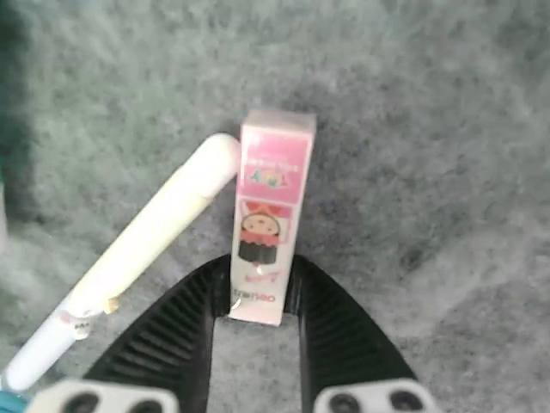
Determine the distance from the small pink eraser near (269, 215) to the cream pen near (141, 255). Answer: roughly 41mm
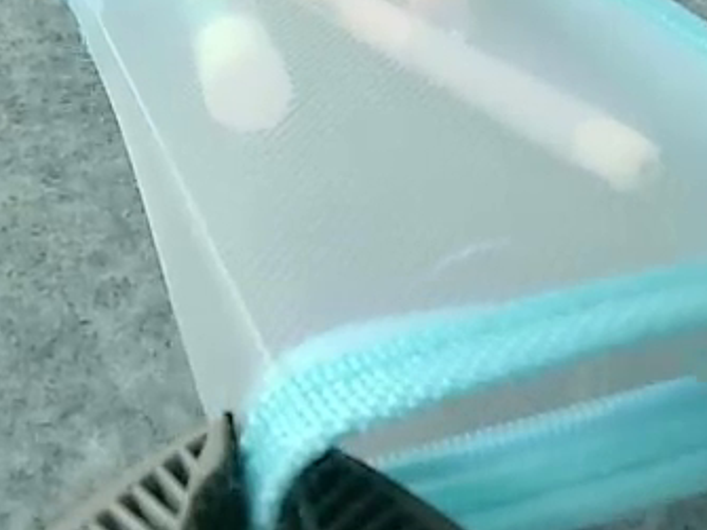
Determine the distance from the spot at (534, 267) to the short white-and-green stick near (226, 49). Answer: roughly 95mm
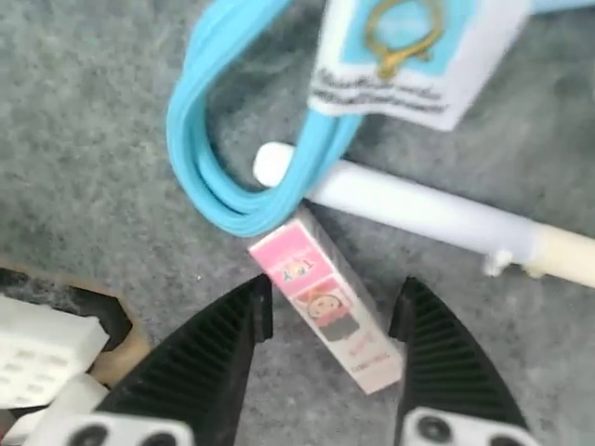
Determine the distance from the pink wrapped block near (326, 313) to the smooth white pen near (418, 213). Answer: roughly 36mm
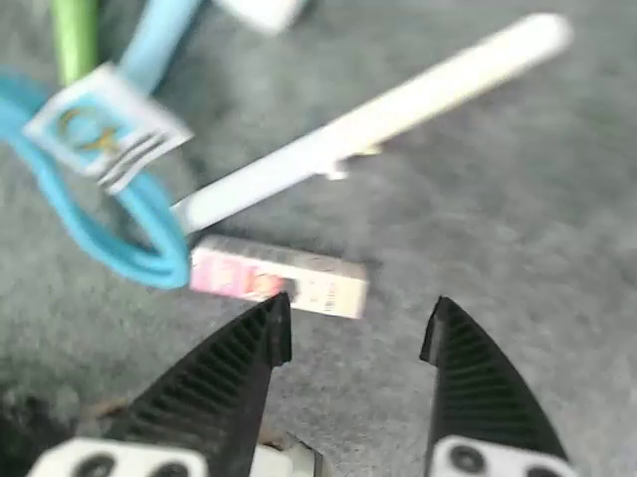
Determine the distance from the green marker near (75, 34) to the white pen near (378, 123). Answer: roughly 93mm
